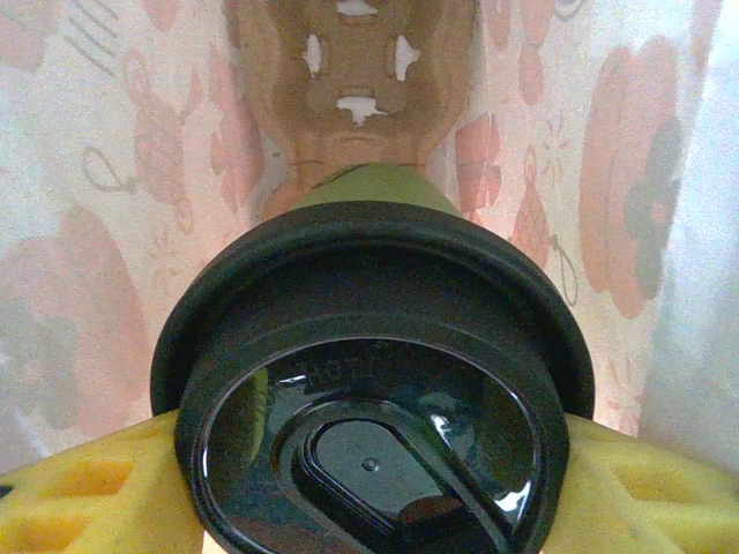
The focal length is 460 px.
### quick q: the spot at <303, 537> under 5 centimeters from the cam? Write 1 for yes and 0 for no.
0

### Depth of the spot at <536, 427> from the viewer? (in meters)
It's roughly 0.072 meters from the lens.

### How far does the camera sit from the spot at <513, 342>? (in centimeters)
Maybe 7.1 centimeters.

